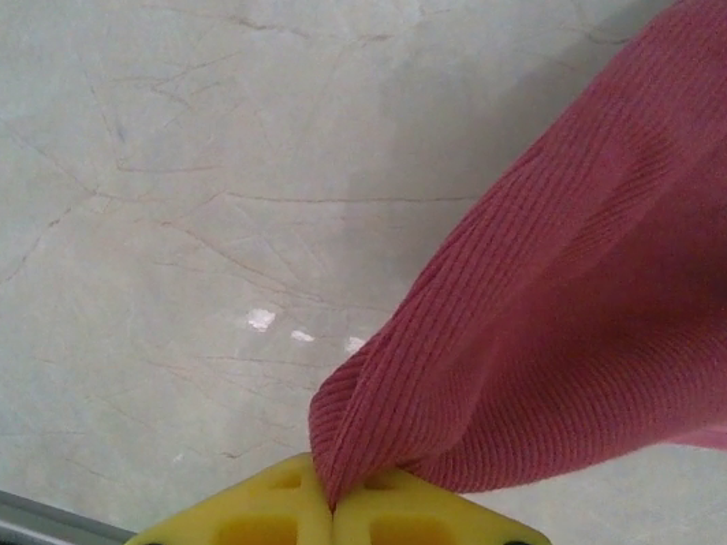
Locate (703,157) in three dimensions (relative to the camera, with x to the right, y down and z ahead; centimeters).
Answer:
(9.4, -3.2, 15.4)

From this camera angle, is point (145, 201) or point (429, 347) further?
point (145, 201)

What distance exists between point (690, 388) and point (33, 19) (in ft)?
0.74

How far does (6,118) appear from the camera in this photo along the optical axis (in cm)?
17.8

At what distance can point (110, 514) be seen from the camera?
225 millimetres

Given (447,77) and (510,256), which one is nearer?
(510,256)

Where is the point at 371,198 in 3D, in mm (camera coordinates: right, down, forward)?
(2, -24, 174)

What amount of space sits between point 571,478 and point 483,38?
152mm

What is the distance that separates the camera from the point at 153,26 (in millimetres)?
165

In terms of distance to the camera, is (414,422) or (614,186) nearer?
(414,422)

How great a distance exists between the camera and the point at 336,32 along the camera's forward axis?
16.1cm

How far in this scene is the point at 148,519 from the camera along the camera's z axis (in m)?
0.22

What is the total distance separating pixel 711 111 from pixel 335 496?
0.456 feet

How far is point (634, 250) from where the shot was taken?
16.2 cm

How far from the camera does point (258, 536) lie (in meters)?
0.07

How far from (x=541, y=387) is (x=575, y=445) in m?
0.02

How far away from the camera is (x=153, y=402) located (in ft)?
0.67

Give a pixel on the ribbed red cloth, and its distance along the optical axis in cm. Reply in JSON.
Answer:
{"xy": [584, 324], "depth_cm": 16.1}
